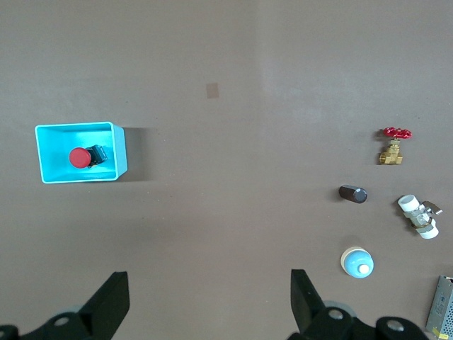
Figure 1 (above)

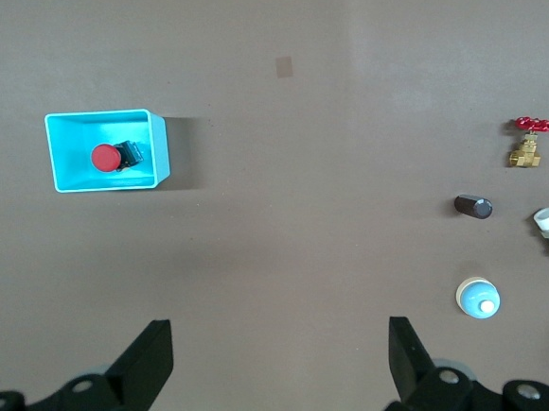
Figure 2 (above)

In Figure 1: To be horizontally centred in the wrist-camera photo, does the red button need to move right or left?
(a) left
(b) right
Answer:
b
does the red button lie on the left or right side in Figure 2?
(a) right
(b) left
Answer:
b
